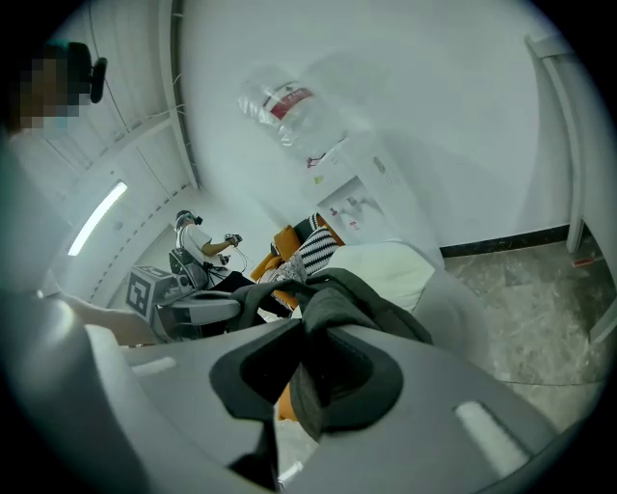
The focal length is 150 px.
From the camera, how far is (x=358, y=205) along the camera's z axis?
1.682 ft

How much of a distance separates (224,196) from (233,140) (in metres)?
1.44

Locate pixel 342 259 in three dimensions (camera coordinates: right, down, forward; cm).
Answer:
(14.2, 5.3, 60.8)

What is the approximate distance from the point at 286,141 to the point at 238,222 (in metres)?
2.69

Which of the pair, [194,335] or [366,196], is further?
[366,196]

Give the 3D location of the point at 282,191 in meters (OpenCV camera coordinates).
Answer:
(-0.234, -0.490, 1.233)

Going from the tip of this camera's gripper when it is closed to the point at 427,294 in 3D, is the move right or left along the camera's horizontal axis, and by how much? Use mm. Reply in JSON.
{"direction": "right", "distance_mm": 339}

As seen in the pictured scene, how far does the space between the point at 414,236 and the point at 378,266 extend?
23.7 cm

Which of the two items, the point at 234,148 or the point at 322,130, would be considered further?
the point at 234,148

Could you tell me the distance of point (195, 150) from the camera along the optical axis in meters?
1.66

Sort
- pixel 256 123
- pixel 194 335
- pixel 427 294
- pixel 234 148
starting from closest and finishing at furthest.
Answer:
1. pixel 194 335
2. pixel 427 294
3. pixel 256 123
4. pixel 234 148

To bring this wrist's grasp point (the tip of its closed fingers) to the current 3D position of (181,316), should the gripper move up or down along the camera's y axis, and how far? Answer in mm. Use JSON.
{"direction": "down", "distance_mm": 45}

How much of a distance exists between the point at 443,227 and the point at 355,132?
63.3 centimetres

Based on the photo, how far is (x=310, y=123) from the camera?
16.71 inches

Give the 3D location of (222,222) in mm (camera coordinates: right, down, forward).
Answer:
(-1863, -519, 2816)

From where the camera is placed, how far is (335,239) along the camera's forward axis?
106.7cm

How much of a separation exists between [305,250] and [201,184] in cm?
319.0

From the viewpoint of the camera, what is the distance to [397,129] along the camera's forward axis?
43.5cm

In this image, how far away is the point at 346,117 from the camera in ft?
1.68

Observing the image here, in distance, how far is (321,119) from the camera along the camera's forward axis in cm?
42.1

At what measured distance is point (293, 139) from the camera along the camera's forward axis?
473 millimetres

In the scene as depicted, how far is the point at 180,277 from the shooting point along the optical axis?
198 mm

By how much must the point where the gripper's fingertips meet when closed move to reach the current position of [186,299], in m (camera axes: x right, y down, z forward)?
(-0.179, 0.027, 0.068)

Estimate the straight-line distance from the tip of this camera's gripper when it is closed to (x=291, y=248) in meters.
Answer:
1.37

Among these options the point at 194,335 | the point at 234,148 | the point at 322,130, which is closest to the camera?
the point at 194,335

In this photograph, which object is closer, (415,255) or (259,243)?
(415,255)

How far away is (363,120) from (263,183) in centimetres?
108.1
